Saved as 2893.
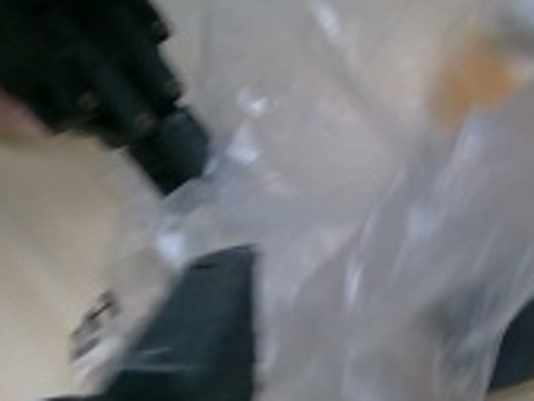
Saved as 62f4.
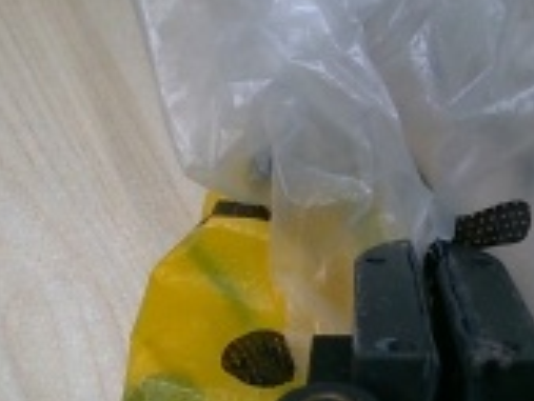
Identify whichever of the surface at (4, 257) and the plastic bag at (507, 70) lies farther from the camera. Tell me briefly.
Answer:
The surface at (4, 257) lies farther out.
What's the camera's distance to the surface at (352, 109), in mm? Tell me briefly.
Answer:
Roughly 98 mm from the viewpoint.
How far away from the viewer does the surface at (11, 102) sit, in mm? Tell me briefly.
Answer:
150 mm.
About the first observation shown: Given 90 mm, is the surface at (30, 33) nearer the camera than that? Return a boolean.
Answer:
False
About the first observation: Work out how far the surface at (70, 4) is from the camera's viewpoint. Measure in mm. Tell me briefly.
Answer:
224 mm.
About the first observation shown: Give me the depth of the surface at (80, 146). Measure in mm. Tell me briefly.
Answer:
Close to 361 mm.
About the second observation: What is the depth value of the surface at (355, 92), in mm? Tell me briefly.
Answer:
It's roughly 99 mm from the lens.
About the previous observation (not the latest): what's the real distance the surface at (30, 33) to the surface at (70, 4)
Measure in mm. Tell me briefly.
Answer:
I'd say 18 mm.
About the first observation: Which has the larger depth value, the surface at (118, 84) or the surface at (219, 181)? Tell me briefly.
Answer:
the surface at (219, 181)
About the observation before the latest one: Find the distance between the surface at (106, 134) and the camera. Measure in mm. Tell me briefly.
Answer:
240 mm, roughly.
